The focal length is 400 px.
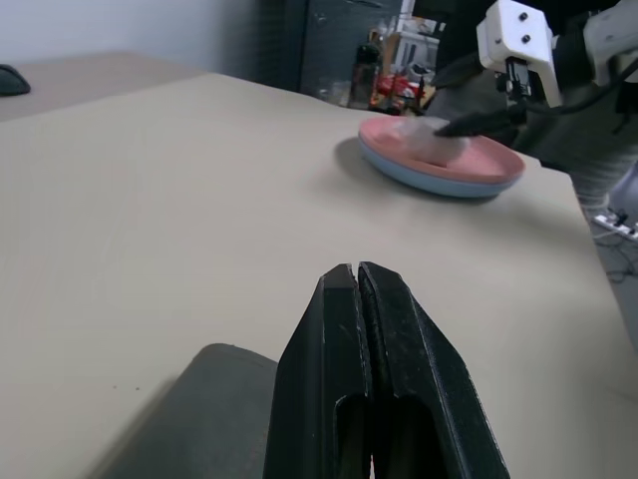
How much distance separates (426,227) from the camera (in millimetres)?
339

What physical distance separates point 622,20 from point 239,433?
1.274 feet

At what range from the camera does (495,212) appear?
38.5 centimetres

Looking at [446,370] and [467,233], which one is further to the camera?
[467,233]

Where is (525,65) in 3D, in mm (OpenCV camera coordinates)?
(164, -140, 309)

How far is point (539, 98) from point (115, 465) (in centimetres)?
36.7

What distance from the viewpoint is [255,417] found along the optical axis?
0.145 metres

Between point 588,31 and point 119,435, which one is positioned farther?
point 588,31

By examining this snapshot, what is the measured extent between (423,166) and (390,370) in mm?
343

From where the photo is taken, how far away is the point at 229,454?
0.133 meters

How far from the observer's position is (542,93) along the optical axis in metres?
0.317

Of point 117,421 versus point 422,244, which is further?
point 422,244

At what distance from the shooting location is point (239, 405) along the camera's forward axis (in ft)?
0.482

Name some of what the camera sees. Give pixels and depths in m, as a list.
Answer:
- light blue plate (440, 187): 0.384 m

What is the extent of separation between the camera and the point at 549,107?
0.325 m

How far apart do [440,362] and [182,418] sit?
111mm

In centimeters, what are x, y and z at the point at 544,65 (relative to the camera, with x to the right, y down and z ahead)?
(17.6, -13.8, 30.3)

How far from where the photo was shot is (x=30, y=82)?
1.701 feet
